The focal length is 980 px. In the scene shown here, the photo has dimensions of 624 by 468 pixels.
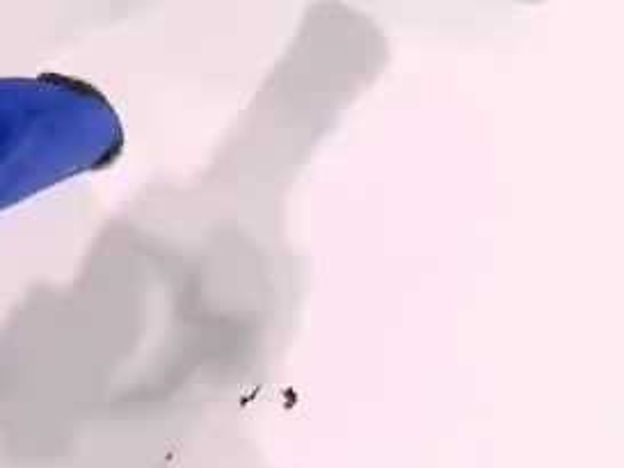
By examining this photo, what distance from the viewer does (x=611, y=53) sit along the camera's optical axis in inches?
5.70

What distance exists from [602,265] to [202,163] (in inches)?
2.64

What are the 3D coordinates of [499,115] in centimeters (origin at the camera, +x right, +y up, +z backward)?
(2.8, 2.0, -15.0)

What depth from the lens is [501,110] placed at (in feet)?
0.492

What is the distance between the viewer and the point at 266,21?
16.8cm

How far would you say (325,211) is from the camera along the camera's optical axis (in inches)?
6.31

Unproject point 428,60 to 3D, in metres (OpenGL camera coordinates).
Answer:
(0.018, 0.030, -0.156)

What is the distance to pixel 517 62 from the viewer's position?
149mm

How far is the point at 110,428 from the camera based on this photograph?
0.174 metres

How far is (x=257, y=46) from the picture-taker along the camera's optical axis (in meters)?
0.168

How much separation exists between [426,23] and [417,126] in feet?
0.061

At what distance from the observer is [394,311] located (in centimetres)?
15.4

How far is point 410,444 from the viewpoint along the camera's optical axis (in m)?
0.152

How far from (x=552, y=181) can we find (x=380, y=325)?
0.115 feet

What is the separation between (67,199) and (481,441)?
87 mm

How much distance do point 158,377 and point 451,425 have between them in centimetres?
5.1

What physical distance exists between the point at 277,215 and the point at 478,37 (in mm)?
45

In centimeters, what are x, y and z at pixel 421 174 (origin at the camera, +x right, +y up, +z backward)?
(1.7, 1.0, -15.4)
